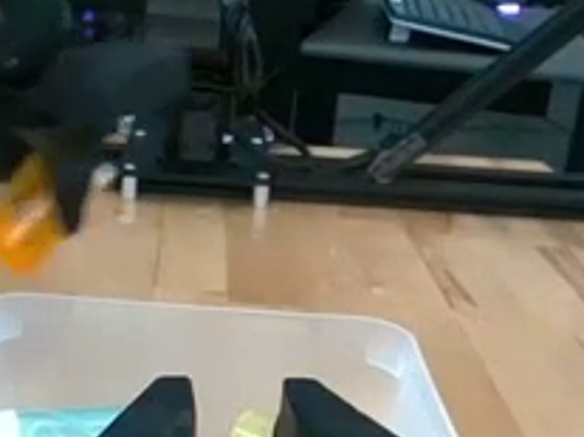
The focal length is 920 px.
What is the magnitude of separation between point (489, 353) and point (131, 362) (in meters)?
0.242

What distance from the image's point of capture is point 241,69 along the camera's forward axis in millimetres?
721

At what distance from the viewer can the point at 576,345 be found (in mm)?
581

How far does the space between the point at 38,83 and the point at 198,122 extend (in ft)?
1.138

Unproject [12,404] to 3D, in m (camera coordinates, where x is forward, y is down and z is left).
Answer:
(0.391, 0.083, 0.125)

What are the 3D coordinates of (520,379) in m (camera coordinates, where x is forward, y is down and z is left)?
(0.529, 0.090, -0.125)

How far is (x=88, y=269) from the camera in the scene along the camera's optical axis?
23.59 inches

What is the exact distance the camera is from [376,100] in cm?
116.7

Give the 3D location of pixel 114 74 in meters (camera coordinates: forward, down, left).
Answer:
(0.399, -0.063, 0.079)

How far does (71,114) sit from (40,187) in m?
0.067

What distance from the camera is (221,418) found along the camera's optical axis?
0.417 meters

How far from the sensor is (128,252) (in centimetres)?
64.1

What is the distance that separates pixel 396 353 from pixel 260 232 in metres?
0.320

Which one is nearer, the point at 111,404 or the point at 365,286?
the point at 111,404

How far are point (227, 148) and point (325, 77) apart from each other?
42.1 centimetres

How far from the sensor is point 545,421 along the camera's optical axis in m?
0.487

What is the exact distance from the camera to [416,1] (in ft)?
4.356

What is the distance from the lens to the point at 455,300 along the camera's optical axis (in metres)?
0.626

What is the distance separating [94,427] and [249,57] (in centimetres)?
40.5
